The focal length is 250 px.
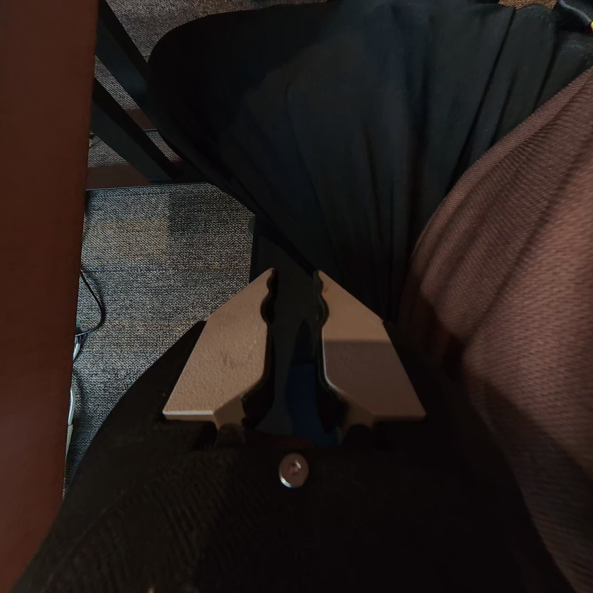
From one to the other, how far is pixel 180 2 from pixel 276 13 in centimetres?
111.8

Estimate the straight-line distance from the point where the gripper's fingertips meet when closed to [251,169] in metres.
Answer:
0.078

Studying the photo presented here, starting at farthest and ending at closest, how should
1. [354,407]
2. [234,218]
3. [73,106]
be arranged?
[234,218] > [73,106] > [354,407]

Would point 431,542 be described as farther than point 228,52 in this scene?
No

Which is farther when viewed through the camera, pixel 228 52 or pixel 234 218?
pixel 234 218

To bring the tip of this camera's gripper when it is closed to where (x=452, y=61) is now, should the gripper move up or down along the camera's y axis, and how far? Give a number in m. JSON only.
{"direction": "up", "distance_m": 0.140}

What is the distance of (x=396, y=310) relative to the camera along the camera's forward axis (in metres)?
0.183

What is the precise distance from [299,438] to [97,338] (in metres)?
0.860

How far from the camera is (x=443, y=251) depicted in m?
0.148

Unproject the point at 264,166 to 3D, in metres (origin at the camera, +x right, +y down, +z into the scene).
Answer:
(-0.021, -0.086, 0.165)

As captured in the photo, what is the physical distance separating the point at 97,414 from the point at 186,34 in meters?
0.944

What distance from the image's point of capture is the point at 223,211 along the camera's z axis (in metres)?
0.773

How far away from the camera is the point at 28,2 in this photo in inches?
3.05

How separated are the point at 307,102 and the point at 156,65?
0.109 metres

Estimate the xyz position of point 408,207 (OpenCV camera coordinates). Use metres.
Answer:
(0.078, -0.062, 0.174)

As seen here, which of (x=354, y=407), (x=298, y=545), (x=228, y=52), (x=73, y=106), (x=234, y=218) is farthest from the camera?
(x=234, y=218)

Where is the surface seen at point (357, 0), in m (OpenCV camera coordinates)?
(0.040, -0.193, 0.162)

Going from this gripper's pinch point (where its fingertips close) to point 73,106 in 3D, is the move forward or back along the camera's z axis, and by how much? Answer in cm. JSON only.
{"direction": "back", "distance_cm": 6.2}

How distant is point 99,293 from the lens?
30.87 inches

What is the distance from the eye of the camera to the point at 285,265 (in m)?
0.216

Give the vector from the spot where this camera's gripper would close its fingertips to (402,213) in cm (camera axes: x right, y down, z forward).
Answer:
(7.4, -4.3, 2.1)

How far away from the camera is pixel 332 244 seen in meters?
0.175

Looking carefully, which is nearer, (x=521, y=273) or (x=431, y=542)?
(x=431, y=542)

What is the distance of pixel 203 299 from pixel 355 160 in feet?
2.197

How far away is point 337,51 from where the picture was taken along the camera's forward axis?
156 mm

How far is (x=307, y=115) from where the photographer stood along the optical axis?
0.514 feet

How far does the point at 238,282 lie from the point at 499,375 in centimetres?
70.5
